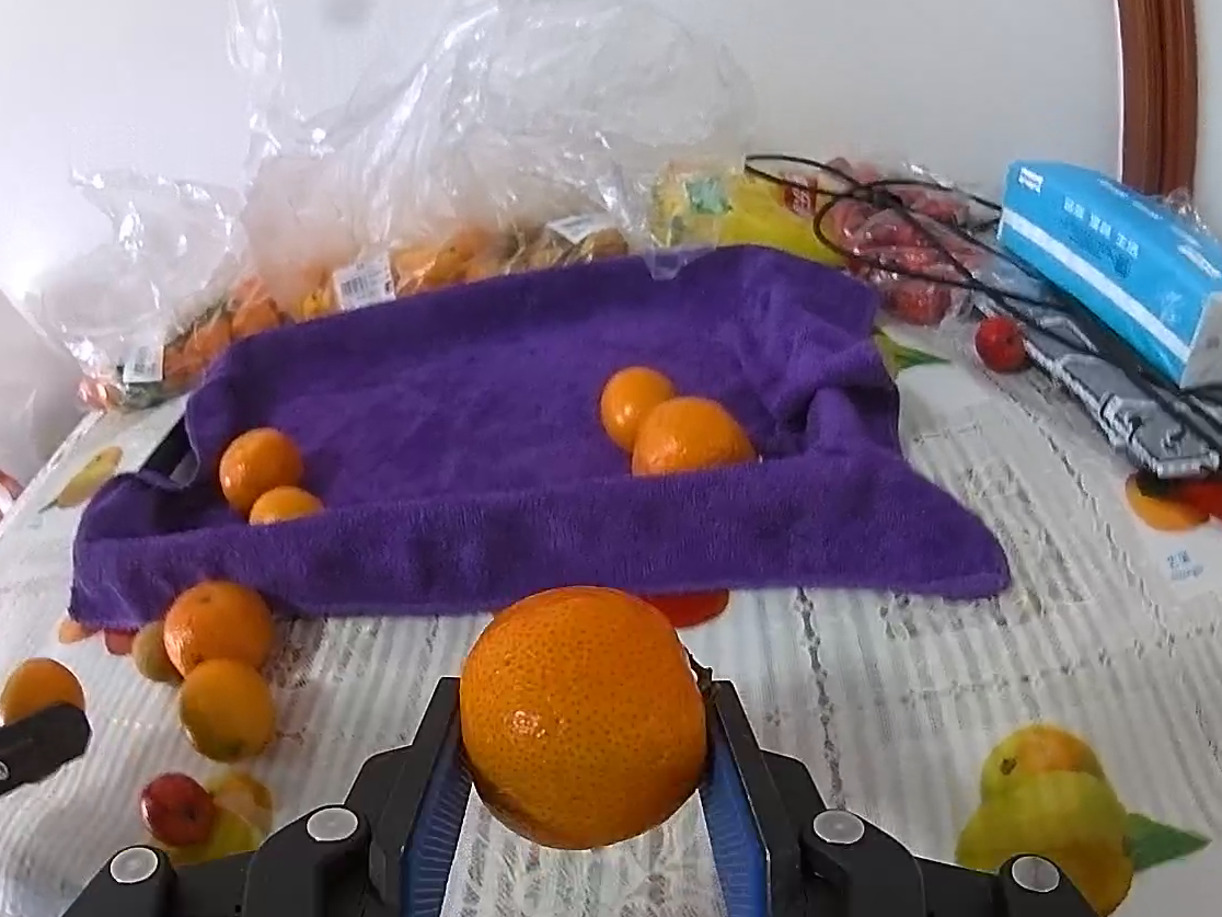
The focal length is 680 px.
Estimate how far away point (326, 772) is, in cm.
18.8
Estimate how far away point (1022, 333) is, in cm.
27.1
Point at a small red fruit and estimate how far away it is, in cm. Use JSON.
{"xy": [180, 812], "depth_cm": 16.3}
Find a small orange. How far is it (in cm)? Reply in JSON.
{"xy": [258, 460], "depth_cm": 27.7}
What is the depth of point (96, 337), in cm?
39.8
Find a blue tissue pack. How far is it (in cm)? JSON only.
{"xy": [1050, 203], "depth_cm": 26.7}
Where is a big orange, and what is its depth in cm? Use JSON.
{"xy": [581, 708], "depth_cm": 9.8}
